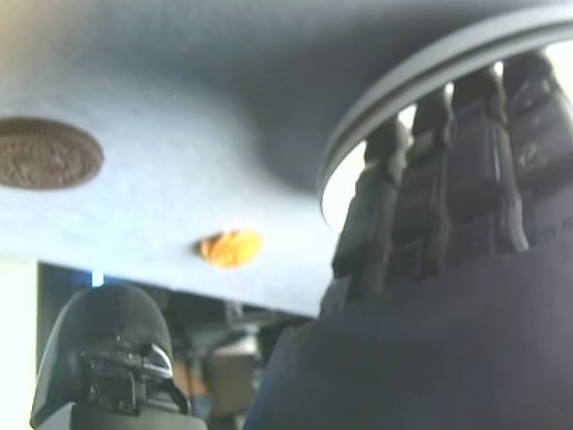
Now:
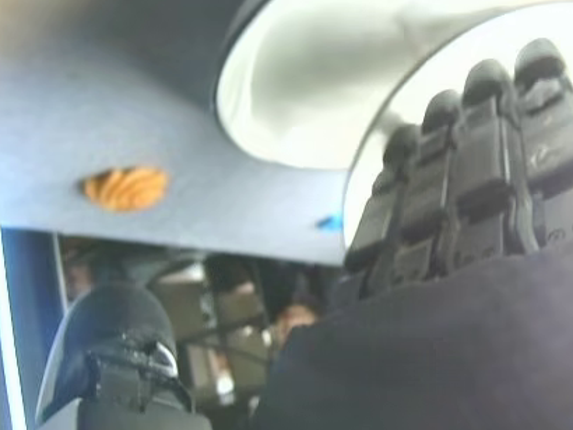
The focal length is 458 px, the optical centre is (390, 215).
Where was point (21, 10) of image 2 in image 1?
[199, 120]
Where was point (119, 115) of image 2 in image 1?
[240, 190]
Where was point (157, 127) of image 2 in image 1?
[264, 200]
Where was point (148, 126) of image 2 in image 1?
[258, 199]
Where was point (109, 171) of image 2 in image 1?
[220, 233]
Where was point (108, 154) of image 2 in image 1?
[224, 221]
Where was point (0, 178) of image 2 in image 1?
[142, 238]
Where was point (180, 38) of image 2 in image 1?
[296, 135]
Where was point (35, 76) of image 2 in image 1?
[193, 162]
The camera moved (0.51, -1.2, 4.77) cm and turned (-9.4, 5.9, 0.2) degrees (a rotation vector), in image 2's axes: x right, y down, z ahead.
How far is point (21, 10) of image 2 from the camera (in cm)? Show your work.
Same point in image 1: (199, 120)
Lens distortion: small
Corrected for the turn = (199, 120) rotated by (9.4, -5.9, -0.2) degrees = (129, 32)
Parallax in x = 129 − 21 = 108 px
Pixels from centre = 129 − 390 = -261 px
Depth = (focal length × move right − pixels from centre × move ahead) ÷ parallax = (458 × 0.51 − (-261) × 4.77) ÷ 108 = (233.58 − (-1244.97)) ÷ 108 = 1478.55 ÷ 108 = 13.7 cm
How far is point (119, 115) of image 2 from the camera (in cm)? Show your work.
Same point in image 1: (240, 190)
Lens distortion: small
Corrected for the turn = (240, 190) rotated by (9.4, -5.9, -0.2) degrees = (181, 111)
Parallax in x = 181 − 119 = 62 px
Pixels from centre = 181 − 390 = -209 px
Depth = (focal length × move right − pixels from centre × move ahead) ÷ parallax = (458 × 0.51 − (-209) × 4.77) ÷ 62 = (233.58 − (-996.93)) ÷ 62 = 1230.51 ÷ 62 = 19.8 cm
